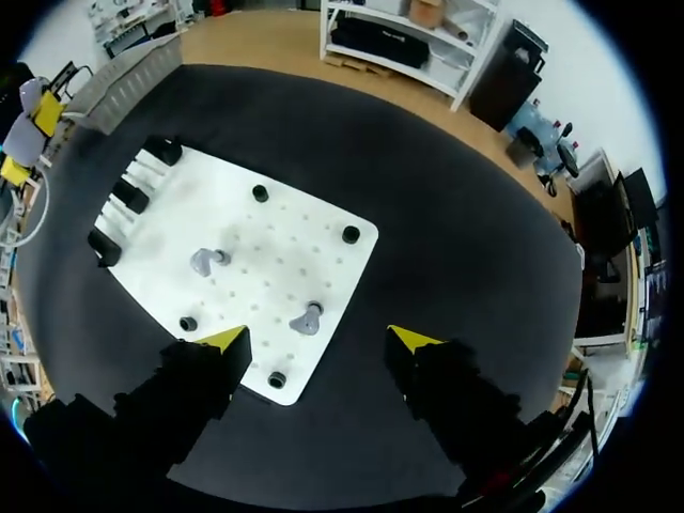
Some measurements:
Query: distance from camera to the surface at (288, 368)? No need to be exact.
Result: 148 mm
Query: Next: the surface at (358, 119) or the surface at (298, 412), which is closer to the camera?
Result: the surface at (298, 412)
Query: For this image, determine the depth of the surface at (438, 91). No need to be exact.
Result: 1323 mm
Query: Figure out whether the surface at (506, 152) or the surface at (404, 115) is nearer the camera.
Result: the surface at (404, 115)
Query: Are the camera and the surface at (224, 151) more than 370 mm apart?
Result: no
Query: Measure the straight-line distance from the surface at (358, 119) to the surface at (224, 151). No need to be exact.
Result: 148 mm
